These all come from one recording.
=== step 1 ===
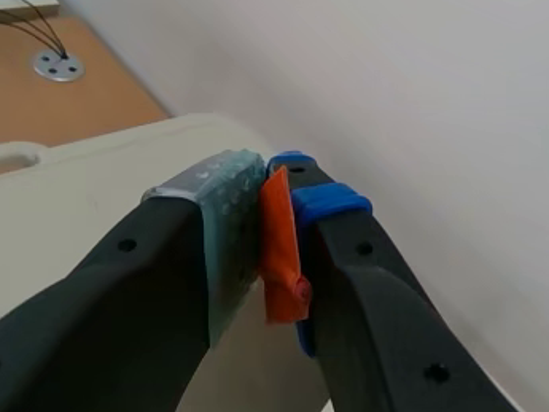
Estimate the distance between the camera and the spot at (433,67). around 0.631m
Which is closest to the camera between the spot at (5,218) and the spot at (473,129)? the spot at (5,218)
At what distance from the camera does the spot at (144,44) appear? around 0.964m
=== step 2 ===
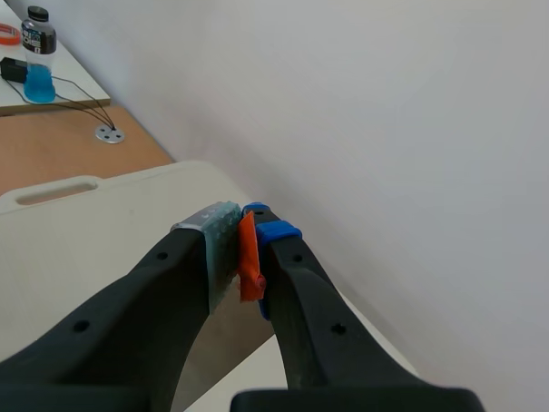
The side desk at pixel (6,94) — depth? around 0.861m
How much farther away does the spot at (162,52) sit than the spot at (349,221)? around 0.185m
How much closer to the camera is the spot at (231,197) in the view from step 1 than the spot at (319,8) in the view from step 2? 0.468m
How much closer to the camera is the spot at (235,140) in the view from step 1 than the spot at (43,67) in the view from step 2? 0.224m
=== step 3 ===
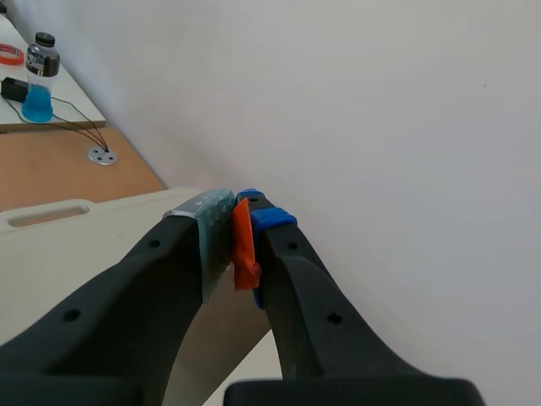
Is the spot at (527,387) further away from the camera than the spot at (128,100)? no
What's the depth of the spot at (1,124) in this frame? around 0.853m
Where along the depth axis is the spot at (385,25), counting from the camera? around 0.547m
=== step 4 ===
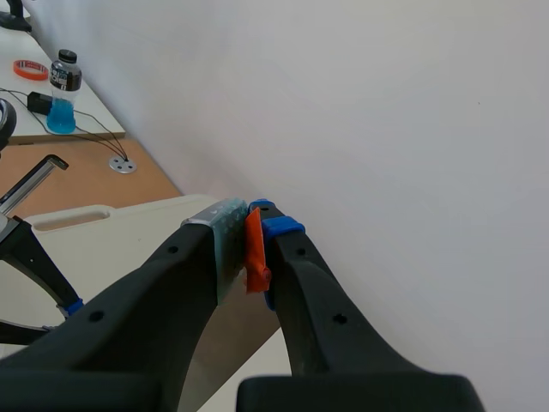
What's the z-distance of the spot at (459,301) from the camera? around 0.564m
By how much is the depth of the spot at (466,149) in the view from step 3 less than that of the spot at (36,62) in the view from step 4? 0.566m
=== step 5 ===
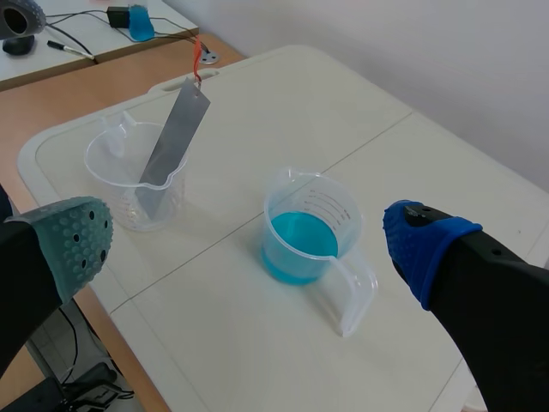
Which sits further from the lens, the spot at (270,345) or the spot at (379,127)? the spot at (379,127)
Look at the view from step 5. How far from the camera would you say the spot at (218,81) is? around 0.538m
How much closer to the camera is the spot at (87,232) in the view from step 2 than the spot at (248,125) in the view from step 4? 0.315m
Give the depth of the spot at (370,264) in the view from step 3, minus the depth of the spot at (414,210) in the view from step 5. 0.553m
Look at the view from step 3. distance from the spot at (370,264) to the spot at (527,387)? around 0.285m
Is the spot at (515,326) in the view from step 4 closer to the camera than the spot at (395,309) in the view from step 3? yes
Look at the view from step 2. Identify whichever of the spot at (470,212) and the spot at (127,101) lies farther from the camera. the spot at (127,101)
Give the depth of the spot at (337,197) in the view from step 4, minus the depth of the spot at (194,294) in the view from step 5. 0.339m
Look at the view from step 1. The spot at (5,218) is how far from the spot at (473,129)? around 0.437m
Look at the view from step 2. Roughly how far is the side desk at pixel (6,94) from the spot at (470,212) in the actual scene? around 1.047m
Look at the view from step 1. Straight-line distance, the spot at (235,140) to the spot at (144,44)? around 0.411m
